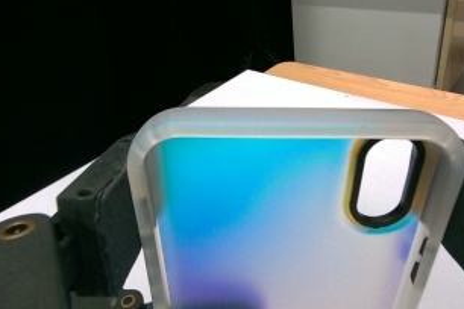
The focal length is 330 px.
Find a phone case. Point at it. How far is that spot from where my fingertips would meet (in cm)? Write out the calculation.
Where the fingertips would meet: at (283, 146), depth ~ 11.2 cm
Phone case: at (261, 237), depth ~ 7.8 cm
Ahead = object depth - fingertip depth = 7.8 - 11.2 = -3.4 cm
Right of the fingertips ~ -0.8 cm
Down from the fingertips ~ 2.0 cm
Straight-line distance = sqrt(ahead**2 + right**2 + down**2) = sqrt((-3.4)**2 + (-0.8)**2 + 2.0**2) = 4.0 cm
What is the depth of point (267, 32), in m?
1.56
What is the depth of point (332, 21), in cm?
160.7
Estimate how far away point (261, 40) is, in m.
1.58
